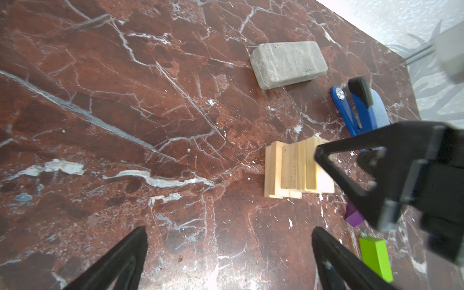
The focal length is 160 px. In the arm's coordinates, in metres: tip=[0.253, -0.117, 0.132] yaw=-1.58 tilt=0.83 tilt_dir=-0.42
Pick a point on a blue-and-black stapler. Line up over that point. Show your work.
Blue-and-black stapler: pixel (367, 114)
Going straight down, the gripper lands at: (189, 215)
Gap right in the image ≈ 0.348 m
Gap up in the image ≈ 0.169 m
Image right, in the arm's axes = (cos(yaw), sin(yaw)) = (cos(-1.58), sin(-1.58)) = (-0.009, -1.000)
Image up, in the arm's axes = (-sin(yaw), cos(yaw)) = (1.000, -0.009)
Move = gap right × image right + gap up × image up = 0.348 × (-0.009, -1.000) + 0.169 × (1.000, -0.009) = (0.166, -0.350) m
Goal = tip + move = (0.253, -0.117) + (0.166, -0.350) = (0.419, -0.467) m
Distance to move = √(0.166² + (-0.350)²) = 0.387 m
Already lined up (within 0.02 m)? 0.387 ≥ 0.02, so no
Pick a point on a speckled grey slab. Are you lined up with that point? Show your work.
Speckled grey slab: pixel (289, 64)
Going straight down, the gripper lands at: (189, 215)
Gap right in the image ≈ 0.153 m
Gap up in the image ≈ 0.229 m
Image right, in the arm's axes = (cos(yaw), sin(yaw)) = (cos(-1.58), sin(-1.58)) = (-0.009, -1.000)
Image up, in the arm's axes = (-sin(yaw), cos(yaw)) = (1.000, -0.009)
Move = gap right × image right + gap up × image up = 0.153 × (-0.009, -1.000) + 0.229 × (1.000, -0.009) = (0.228, -0.155) m
Goal = tip + move = (0.253, -0.117) + (0.228, -0.155) = (0.481, -0.272) m
Distance to move = √(0.228² + (-0.155)²) = 0.276 m
Lined up (within 0.02 m)? 0.276 ≥ 0.02, so no
